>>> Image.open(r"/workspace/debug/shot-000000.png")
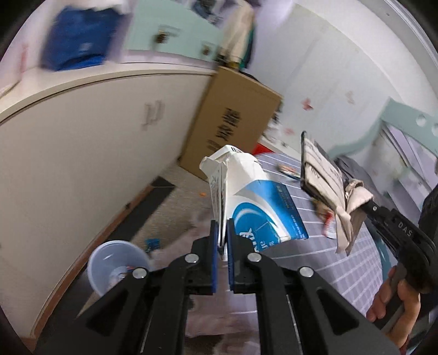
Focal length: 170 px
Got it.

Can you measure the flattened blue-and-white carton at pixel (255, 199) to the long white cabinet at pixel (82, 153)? 50.4 centimetres
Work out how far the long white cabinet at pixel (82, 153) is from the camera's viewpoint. 37.1 centimetres
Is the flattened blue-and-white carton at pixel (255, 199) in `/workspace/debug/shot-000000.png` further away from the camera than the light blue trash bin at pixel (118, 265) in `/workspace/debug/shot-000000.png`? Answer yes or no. no
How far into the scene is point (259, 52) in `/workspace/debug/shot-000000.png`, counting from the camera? 121.2 centimetres
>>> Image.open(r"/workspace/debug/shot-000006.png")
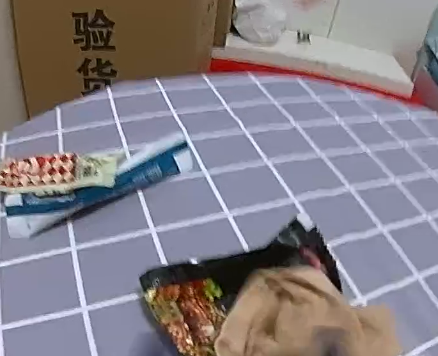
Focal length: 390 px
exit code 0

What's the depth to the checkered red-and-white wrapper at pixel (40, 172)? 18.5 centimetres
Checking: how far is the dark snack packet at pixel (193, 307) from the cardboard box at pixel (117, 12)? 80.8 centimetres
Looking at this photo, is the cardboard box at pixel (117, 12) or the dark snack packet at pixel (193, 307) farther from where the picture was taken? the cardboard box
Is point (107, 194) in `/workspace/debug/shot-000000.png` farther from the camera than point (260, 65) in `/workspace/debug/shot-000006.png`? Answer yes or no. no
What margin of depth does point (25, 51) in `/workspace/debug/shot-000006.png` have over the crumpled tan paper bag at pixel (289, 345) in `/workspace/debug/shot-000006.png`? 76.5 centimetres
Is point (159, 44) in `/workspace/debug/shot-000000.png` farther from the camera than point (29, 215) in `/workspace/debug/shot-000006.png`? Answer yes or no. yes
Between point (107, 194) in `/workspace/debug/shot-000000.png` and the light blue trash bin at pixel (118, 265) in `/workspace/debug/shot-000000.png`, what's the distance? 34.0 centimetres
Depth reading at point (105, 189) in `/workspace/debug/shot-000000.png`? 58.8 centimetres
